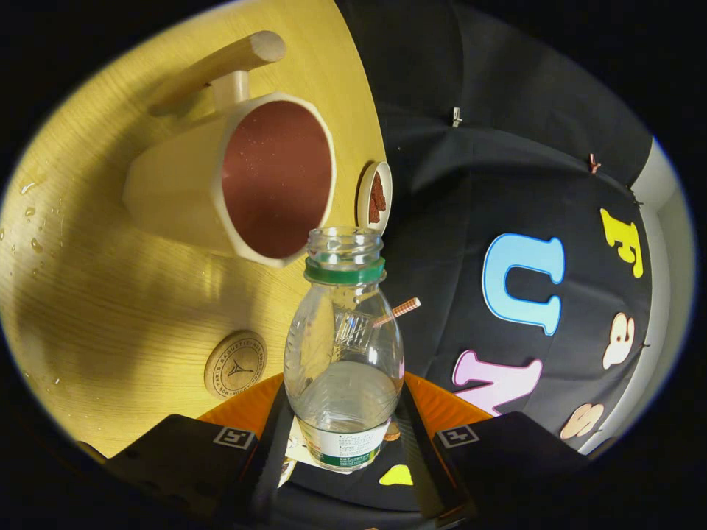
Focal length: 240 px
Prompt: Point <321, 360> or the round wooden coaster @ <236, 364>, which one's closer?
Response: Point <321, 360>.

Prompt: Is point <359, 177> farther from the camera than point <199, 315>, or is it the other way around?
Response: Point <359, 177>.

Prompt: I need to know: is point <359, 408> over 4 centimetres from the camera?
Response: Yes.

Prompt: Check whether the distance from the camera to point <197, 368> is below 30 centimetres.
Response: Yes.

Prompt: Find the distance between point <499, 242> and the camera. Measure in cm.
Response: 63.1 centimetres.

Prompt: depth from camera for point <428, 280>
Measure in cm.
Response: 64.7 centimetres.

